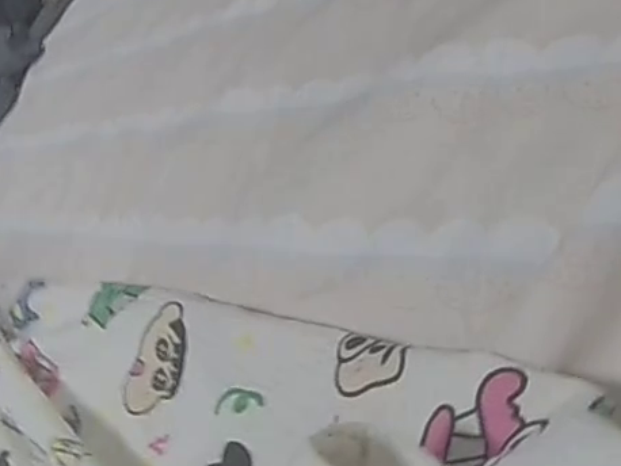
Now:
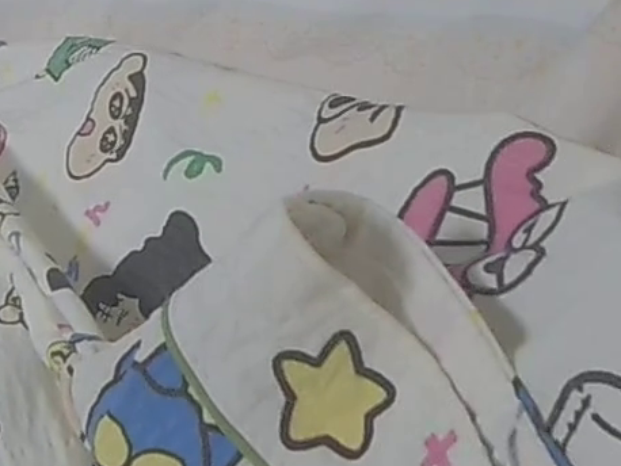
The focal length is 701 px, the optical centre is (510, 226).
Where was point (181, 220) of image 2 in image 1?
[235, 449]
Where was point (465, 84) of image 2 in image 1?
[453, 317]
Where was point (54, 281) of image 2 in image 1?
out of view
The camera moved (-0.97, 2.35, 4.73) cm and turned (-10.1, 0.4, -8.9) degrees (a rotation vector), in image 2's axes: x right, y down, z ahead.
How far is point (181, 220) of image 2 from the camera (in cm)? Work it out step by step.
In image 1: (235, 449)
Lens distortion: too large to triangulate
Depth ≈ 20.6 cm
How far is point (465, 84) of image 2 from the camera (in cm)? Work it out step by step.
In image 1: (453, 317)
Lens distortion: small
Without the rotation = (453, 317) rotated by (10.1, -0.4, 8.9) degrees = (445, 183)
Disparity in y = 183 - 84 = 99 px
Pixels from centre = 183 - 226 = -43 px
Depth = (focal length × move down - pixels from centre × move ahead) / disparity = (701 × 2.35 - (-43) × 4.73) / 99 = (1647.35 - (-203.39)) / 99 = 1850.74 / 99 = 18.7 cm
